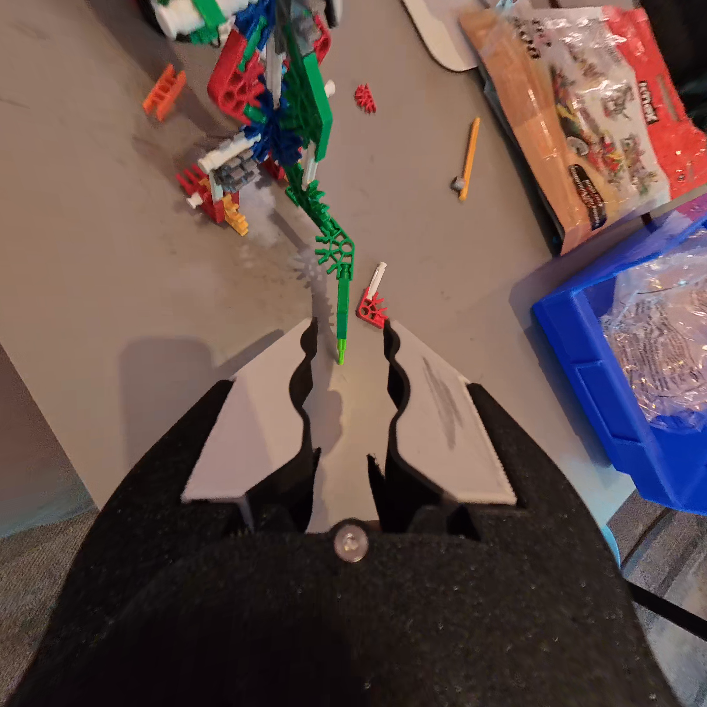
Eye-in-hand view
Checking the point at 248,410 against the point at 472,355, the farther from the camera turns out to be the point at 472,355.
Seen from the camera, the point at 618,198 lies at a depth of 0.323 m.
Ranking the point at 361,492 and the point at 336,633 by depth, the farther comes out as the point at 361,492.
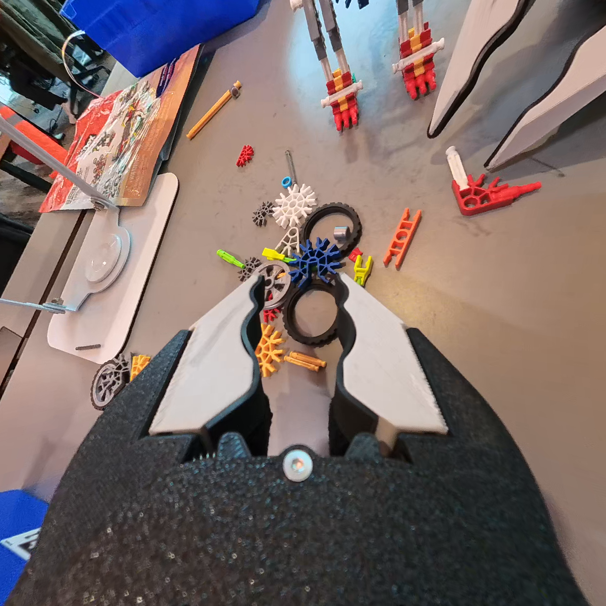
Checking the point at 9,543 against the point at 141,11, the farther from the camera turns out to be the point at 141,11.
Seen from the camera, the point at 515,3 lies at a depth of 0.109 m.
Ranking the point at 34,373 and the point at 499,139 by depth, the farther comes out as the point at 34,373.
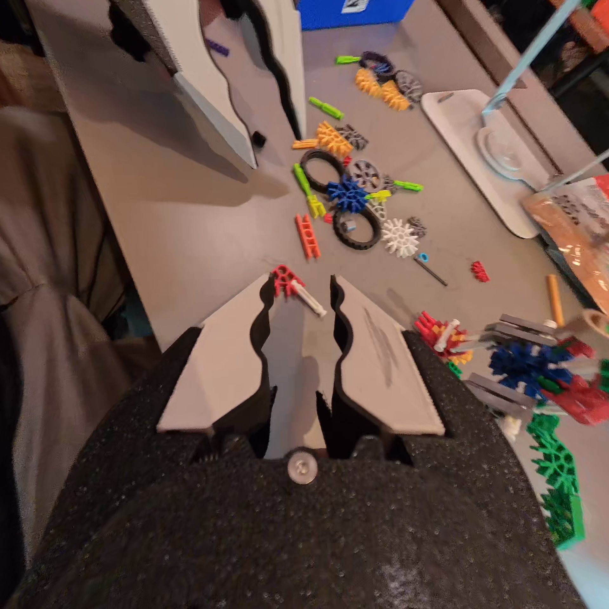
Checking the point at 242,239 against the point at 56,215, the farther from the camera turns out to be the point at 56,215.
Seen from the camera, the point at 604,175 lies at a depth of 0.445 m.
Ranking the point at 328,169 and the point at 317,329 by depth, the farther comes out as the point at 328,169.
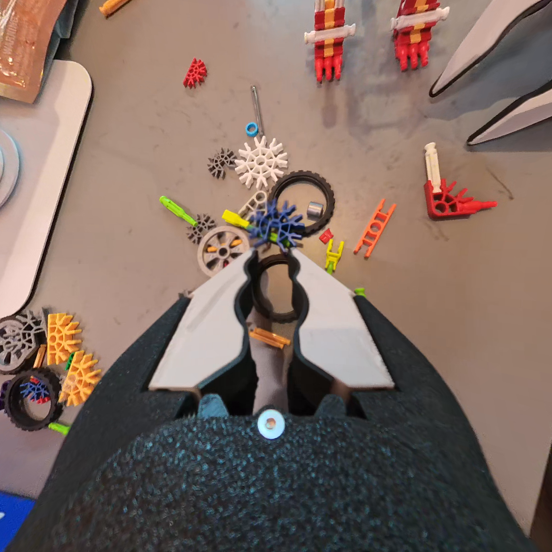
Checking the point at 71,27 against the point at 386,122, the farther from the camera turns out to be the point at 71,27.
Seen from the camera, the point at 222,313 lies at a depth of 0.086 m.
